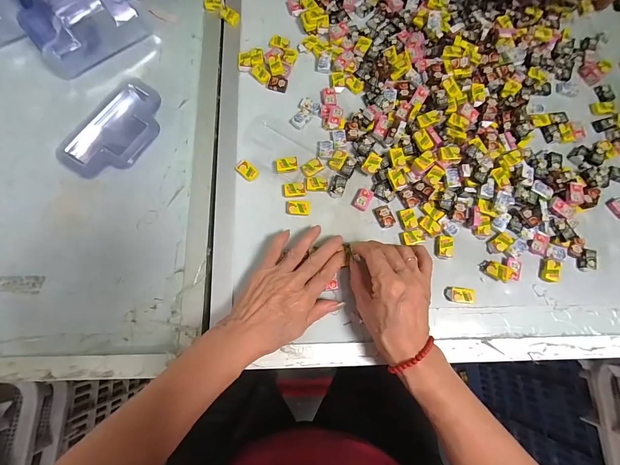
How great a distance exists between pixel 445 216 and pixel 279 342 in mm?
247

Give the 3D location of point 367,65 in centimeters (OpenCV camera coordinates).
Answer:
(8.1, -23.6, 44.1)

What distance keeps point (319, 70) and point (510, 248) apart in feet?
1.127

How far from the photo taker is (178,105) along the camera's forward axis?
42.4cm

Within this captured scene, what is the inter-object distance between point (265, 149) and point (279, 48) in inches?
6.09

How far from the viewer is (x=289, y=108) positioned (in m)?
0.427

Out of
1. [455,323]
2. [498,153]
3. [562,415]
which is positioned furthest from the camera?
[562,415]

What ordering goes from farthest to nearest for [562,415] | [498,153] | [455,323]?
1. [562,415]
2. [498,153]
3. [455,323]

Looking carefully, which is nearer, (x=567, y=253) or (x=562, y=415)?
(x=567, y=253)

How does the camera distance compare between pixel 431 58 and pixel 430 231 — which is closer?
pixel 430 231

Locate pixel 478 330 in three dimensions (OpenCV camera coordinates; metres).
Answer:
(0.193, 0.112, 0.357)

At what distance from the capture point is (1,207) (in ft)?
1.275

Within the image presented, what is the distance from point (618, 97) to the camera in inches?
17.95

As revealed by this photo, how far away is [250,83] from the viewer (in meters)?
0.433

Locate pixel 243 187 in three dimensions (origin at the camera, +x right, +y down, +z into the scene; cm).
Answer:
(-8.4, -5.7, 39.3)

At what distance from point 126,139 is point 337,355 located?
14.54 inches

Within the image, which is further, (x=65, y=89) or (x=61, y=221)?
(x=65, y=89)

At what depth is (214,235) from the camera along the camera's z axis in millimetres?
381

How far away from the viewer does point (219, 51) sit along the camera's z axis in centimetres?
45.2

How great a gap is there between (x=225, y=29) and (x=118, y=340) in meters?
0.443

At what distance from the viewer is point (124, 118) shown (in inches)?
15.68

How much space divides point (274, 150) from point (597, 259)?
427 millimetres

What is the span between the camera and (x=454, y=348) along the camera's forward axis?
35.2cm
